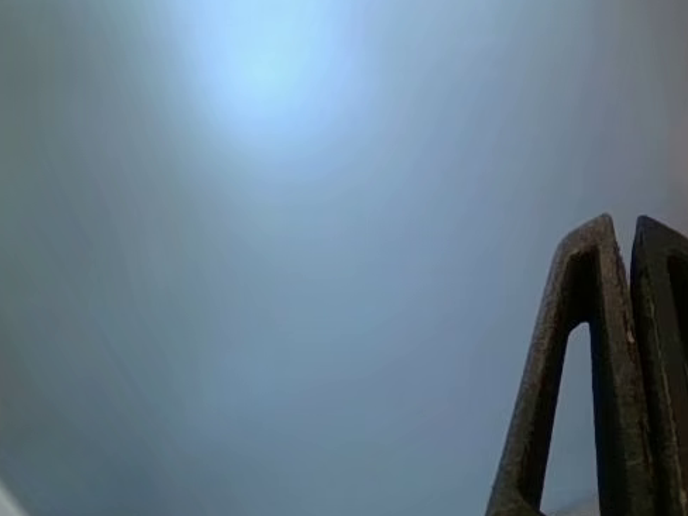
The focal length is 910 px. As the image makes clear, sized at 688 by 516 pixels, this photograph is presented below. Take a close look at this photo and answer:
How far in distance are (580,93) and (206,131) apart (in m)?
0.273

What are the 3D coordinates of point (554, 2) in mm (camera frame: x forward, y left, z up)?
(623, -145, 178)

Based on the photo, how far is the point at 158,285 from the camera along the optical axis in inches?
27.02

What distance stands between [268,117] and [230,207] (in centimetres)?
7.4

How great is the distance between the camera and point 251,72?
0.600 m

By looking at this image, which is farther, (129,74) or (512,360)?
(512,360)

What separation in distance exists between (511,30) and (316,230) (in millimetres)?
202

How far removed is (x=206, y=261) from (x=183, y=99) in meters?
0.131

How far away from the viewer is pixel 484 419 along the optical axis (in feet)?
2.939

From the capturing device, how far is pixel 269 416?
2.644ft

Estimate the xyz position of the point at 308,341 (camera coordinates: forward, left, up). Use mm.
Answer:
(761, 26, -67)

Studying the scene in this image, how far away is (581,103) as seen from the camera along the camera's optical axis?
68.5cm

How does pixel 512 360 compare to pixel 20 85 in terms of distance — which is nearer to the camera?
pixel 20 85

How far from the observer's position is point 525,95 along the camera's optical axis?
0.666 metres

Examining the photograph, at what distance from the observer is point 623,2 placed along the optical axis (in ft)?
2.091

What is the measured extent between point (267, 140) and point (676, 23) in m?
0.314

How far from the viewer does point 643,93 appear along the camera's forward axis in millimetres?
696

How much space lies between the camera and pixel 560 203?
0.743 m

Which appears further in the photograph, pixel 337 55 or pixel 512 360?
pixel 512 360

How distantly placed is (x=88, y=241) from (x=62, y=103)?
0.102 meters

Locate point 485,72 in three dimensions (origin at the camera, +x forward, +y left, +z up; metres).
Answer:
(0.644, -0.100, 0.132)
